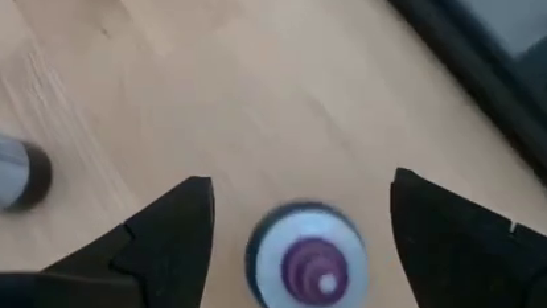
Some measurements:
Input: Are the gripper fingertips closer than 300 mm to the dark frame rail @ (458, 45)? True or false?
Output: True.
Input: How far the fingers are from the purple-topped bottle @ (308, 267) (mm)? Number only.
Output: 22
